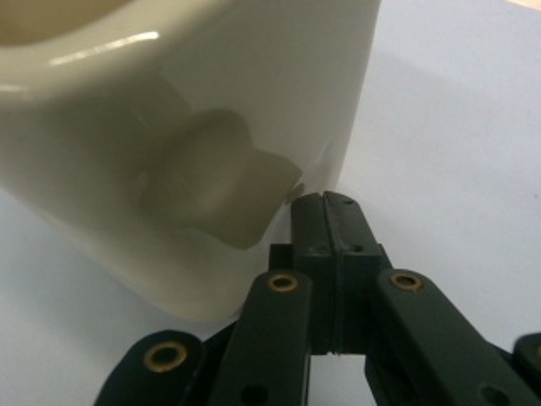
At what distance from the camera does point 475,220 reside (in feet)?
0.461

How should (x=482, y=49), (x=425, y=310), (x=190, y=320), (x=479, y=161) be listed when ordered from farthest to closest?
(x=482, y=49) → (x=479, y=161) → (x=190, y=320) → (x=425, y=310)

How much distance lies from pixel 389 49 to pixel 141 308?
0.553ft

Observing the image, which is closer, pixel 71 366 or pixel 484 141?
pixel 71 366

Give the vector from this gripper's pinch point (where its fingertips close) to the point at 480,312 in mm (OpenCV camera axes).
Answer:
(59, 32, 12)

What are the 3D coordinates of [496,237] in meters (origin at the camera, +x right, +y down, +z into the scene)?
(0.087, 0.013, 0.137)

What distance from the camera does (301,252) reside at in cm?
7.7

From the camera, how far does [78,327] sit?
12.8cm

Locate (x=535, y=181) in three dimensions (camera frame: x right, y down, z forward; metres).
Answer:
(0.111, -0.009, 0.148)

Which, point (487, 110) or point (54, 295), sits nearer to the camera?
point (54, 295)

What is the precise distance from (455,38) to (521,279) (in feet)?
0.435

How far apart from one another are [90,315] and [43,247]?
35 millimetres

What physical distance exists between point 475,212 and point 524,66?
0.095 metres

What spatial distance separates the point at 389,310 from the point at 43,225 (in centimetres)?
13.8

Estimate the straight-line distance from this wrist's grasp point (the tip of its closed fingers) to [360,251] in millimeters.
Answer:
34

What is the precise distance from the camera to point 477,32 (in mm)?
193

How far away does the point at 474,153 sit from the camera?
15.6 centimetres

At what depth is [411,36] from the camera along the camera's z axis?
0.632 feet

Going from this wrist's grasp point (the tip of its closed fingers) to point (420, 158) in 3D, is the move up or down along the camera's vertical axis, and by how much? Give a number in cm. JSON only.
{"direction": "up", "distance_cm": 2.6}

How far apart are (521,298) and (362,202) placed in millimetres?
66

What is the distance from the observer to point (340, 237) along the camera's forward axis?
82 millimetres

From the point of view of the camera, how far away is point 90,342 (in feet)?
0.410

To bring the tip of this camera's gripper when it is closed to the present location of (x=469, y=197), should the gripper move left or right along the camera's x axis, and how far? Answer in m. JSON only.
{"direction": "right", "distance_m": 0.067}

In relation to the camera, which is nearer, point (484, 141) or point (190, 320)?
point (190, 320)

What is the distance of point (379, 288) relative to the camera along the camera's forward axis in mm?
68

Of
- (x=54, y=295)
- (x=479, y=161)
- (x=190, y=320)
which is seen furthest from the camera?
(x=479, y=161)

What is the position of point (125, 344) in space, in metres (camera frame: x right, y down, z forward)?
(-0.048, 0.047, 0.124)
